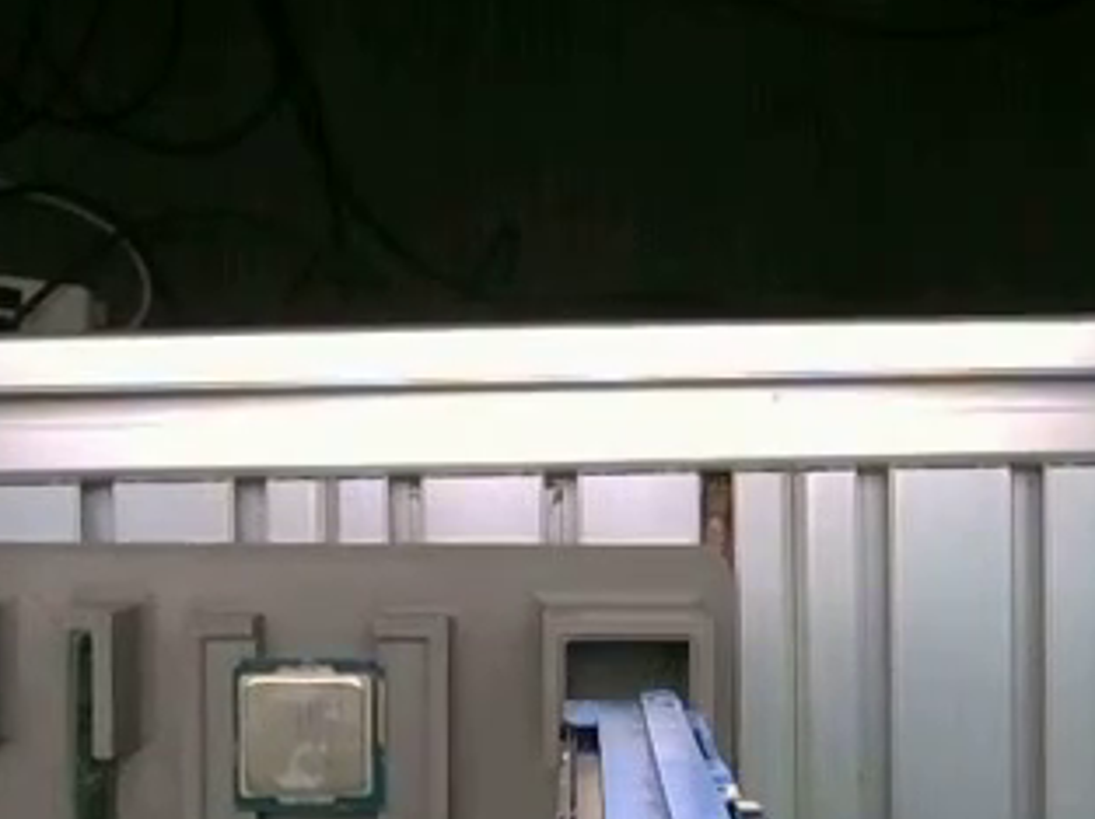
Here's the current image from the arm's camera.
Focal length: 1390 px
Looking at the picture, what's the actual width of the processor chip, in cm?
Answer: 3.3
